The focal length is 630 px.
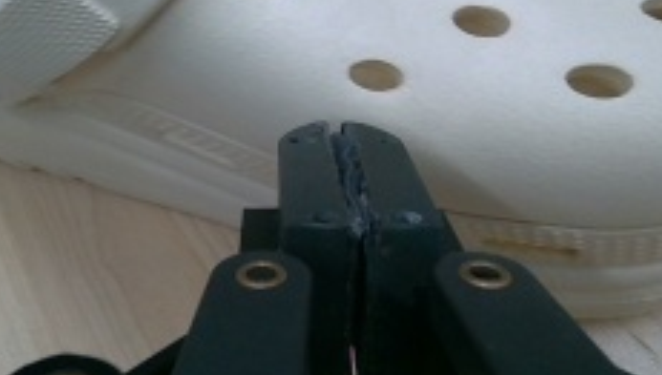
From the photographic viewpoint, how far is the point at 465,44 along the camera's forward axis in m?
0.108

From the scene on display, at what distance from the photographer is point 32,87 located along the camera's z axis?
12.9 centimetres

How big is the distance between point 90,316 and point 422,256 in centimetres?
11.8

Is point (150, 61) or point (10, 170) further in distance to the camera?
point (10, 170)

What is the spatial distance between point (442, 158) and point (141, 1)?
0.059 meters

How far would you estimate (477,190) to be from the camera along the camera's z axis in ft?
0.356

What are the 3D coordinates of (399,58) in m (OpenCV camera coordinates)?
(0.012, -0.022, 0.108)

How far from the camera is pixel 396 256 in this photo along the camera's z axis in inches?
2.97

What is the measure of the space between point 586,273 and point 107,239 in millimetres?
123

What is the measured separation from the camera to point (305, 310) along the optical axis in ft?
0.211

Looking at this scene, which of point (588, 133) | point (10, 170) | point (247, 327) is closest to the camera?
point (247, 327)

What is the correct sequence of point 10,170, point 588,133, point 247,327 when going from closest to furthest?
point 247,327 < point 588,133 < point 10,170

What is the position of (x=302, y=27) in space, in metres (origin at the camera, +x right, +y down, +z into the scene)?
(-0.005, -0.028, 0.108)

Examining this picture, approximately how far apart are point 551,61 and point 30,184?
15.1 centimetres

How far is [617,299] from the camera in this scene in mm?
130

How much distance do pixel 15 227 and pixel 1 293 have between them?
0.77 inches

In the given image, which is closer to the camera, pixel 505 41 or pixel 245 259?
pixel 245 259

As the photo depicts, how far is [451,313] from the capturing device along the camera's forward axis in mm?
67

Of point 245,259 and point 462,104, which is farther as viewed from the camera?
point 462,104

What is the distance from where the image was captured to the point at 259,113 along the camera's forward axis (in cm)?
11.1

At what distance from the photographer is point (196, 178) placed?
0.469 ft

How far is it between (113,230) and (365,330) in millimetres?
115

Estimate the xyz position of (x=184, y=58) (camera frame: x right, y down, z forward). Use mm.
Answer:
(-28, -24, 114)
